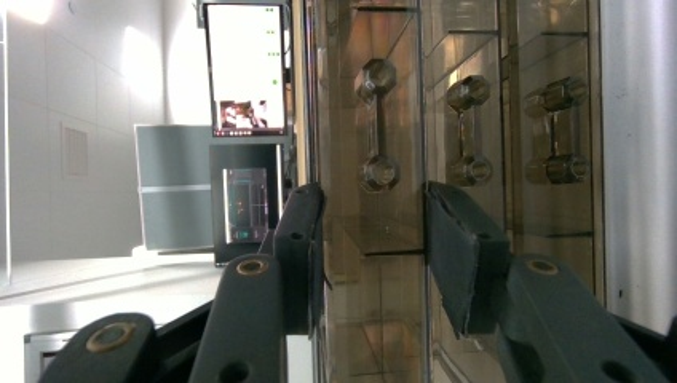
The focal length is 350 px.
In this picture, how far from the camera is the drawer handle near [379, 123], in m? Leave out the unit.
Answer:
0.09
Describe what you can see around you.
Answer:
My black gripper fingers are on either side of a see-through, smoky brown drawer-like compartment, with more like it alongside, each with a clear handle. Lit screens and a pale wall are in the background, and the view looks turned on its side.
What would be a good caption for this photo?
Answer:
A black robot gripper reaches around a smoky, see-through drawer.
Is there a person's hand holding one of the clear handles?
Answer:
No, there isn't.
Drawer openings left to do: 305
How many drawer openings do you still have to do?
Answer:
305 drawer openings
